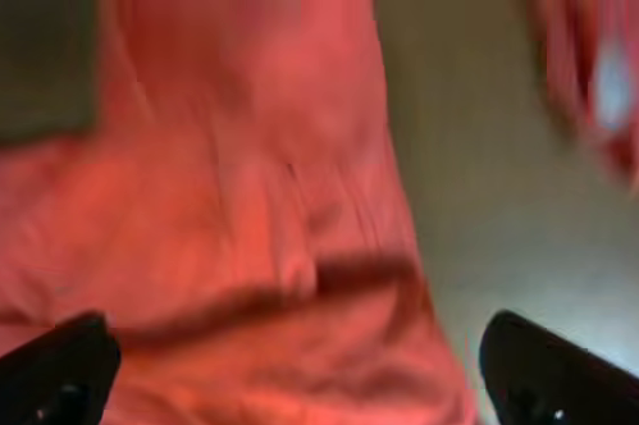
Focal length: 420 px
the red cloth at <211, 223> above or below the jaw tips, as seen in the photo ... Above.
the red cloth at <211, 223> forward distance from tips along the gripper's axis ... 7.9 inches.
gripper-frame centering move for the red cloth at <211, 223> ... Left 2.5 inches, down 1.9 inches.
